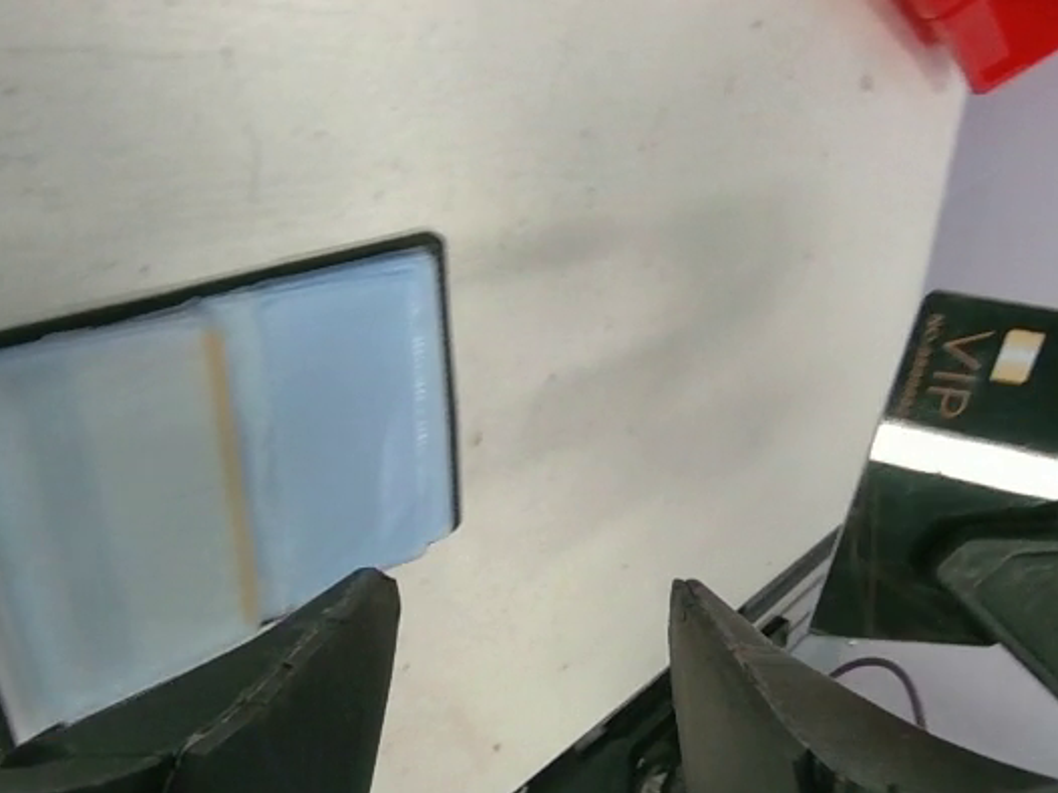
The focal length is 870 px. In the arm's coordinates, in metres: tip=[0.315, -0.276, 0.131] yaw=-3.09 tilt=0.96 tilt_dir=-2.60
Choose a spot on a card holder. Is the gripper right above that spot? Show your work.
Card holder: at (346, 484)
Spot straight below the gripper: (183, 426)
Offset right in the image ≈ 0.045 m
Offset up in the image ≈ -0.034 m
Image right, in the arm's axes = (cos(yaw), sin(yaw)) = (cos(-3.09), sin(-3.09)) = (-0.999, -0.052)
Image up, in the arm's axes = (-sin(yaw), cos(yaw)) = (0.052, -0.999)
Move = offset right · image right + offset up · image up = 0.045 · (-0.999, -0.052) + (-0.034) · (0.052, -0.999) = (-0.047, 0.032) m
Target = tip + move = (0.315, -0.276) + (-0.047, 0.032) = (0.268, -0.244) m
Distance to move = √((-0.047)² + 0.032²) = 0.057 m
Lined up (within 0.02 m)? 0.057 ≥ 0.02, so no
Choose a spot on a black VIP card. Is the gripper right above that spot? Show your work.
Black VIP card: at (1010, 371)
Spot straight below the gripper: (183, 426)
Offset right in the image ≈ 0.111 m
Offset up in the image ≈ 0.019 m
Image right, in the arm's axes = (cos(yaw), sin(yaw)) = (cos(-3.09), sin(-3.09)) = (-0.999, -0.052)
Image up, in the arm's axes = (-sin(yaw), cos(yaw)) = (0.052, -0.999)
Move = offset right · image right + offset up · image up = 0.111 · (-0.999, -0.052) + 0.019 · (0.052, -0.999) = (-0.110, -0.025) m
Target = tip + move = (0.315, -0.276) + (-0.110, -0.025) = (0.205, -0.301) m
Distance to move = √((-0.110)² + (-0.025)²) = 0.113 m
Lined up (within 0.02 m)? 0.113 ≥ 0.02, so no
